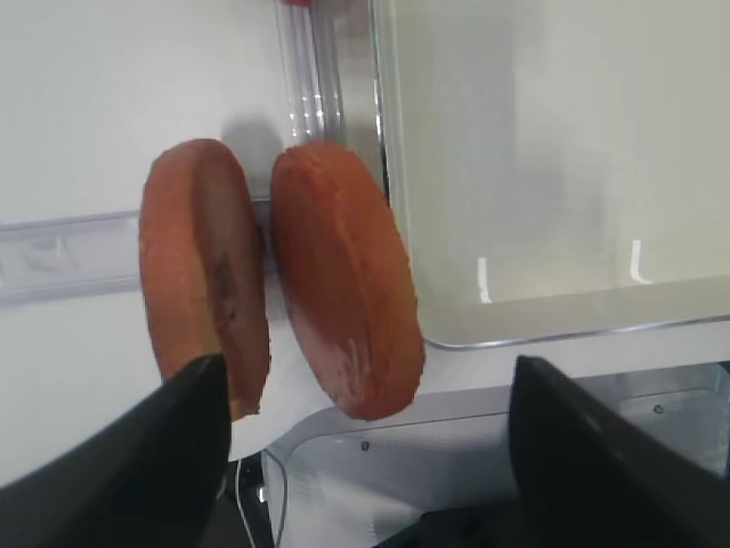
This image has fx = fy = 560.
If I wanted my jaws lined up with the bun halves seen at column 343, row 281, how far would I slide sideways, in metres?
left 0.007
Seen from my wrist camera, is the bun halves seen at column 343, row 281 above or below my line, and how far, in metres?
up 0.002
